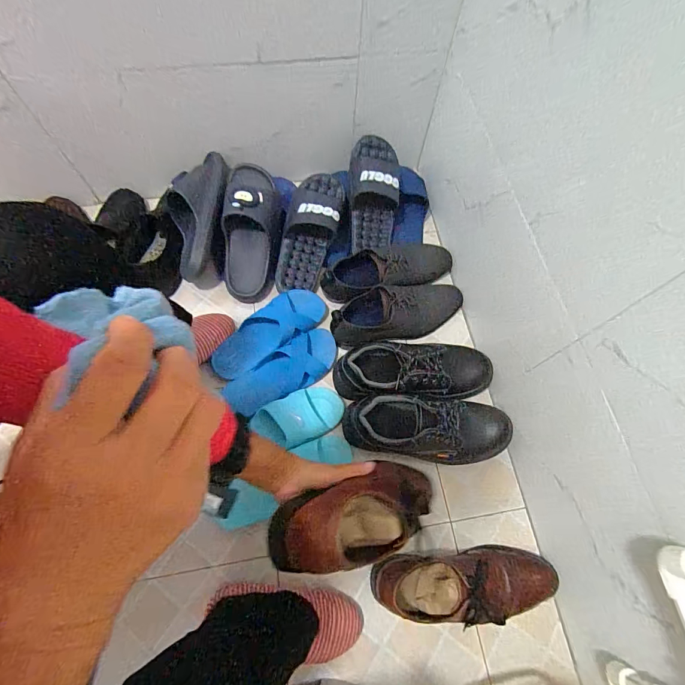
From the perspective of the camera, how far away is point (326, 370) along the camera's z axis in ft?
2.401

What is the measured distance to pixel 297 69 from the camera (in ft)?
2.287

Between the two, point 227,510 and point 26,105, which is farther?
point 26,105

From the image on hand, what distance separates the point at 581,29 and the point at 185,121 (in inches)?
30.55

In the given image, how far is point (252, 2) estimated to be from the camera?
0.580 metres

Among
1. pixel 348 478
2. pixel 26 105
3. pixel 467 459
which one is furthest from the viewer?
pixel 26 105

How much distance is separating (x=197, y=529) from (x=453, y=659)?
44.8 centimetres

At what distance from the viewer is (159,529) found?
0.537 ft

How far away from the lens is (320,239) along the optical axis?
0.786m

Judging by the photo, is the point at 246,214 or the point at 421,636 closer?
the point at 421,636

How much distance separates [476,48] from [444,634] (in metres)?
0.989

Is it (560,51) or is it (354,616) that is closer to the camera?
(354,616)

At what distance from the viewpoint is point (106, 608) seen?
0.532ft

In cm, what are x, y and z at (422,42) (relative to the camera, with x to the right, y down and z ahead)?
(14.0, -52.6, 65.3)

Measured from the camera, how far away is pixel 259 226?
75.1cm

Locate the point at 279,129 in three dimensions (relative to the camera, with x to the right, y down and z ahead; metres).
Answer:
(-0.143, -0.485, 0.847)

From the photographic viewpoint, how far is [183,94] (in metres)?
0.776

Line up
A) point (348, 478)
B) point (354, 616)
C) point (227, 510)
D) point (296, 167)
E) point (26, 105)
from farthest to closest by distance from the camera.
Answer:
1. point (296, 167)
2. point (26, 105)
3. point (354, 616)
4. point (348, 478)
5. point (227, 510)

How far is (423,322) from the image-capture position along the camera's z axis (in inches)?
30.11

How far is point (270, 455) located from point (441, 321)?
47.9cm

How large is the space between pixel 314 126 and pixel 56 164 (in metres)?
0.575

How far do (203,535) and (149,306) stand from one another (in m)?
0.558

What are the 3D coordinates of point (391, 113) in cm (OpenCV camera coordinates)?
(10.7, -49.5, 80.6)
